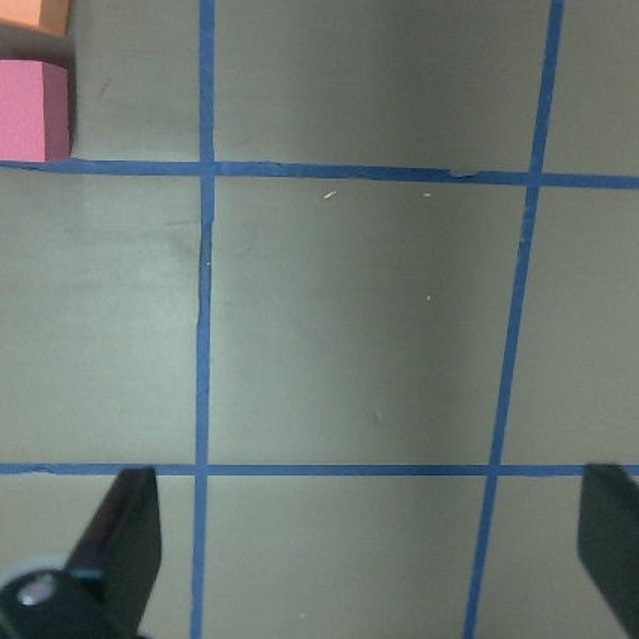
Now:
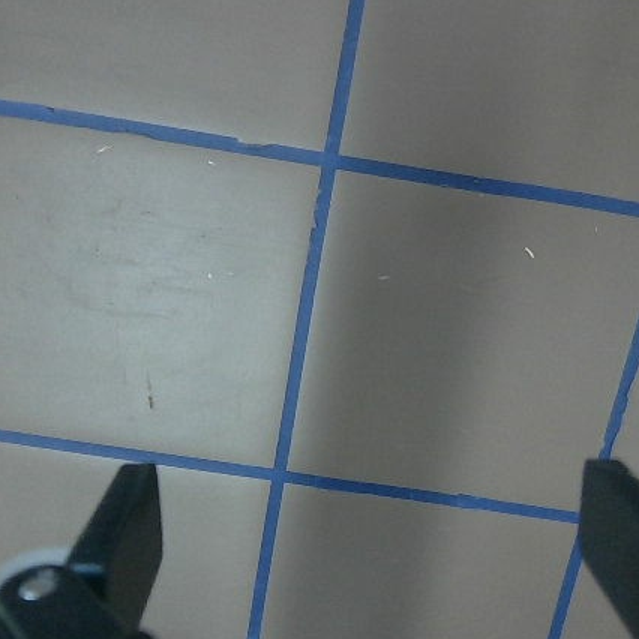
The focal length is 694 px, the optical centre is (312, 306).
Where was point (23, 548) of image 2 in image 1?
hidden
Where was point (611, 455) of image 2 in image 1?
out of view
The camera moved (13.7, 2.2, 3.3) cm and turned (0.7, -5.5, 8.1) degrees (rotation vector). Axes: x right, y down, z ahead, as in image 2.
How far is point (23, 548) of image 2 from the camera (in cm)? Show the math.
Same point in image 1: hidden, so can't triangulate
Estimated depth ≈ 51.6 cm
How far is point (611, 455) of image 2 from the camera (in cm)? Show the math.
Same point in image 1: out of view, so can't triangulate
Estimated depth ≈ 50.9 cm
